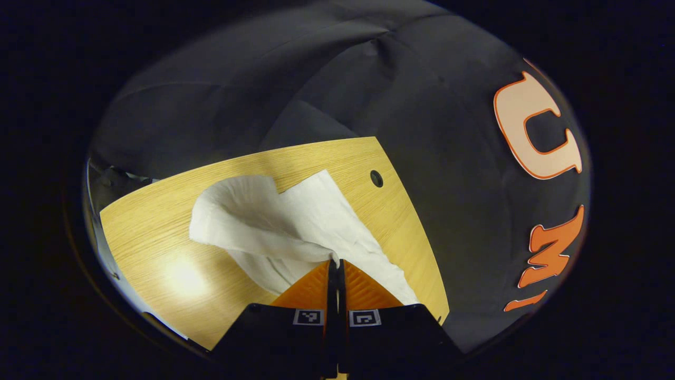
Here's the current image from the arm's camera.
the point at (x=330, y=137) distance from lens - 22.3 in
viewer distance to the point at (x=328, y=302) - 3.0 in
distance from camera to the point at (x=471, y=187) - 14.5 in
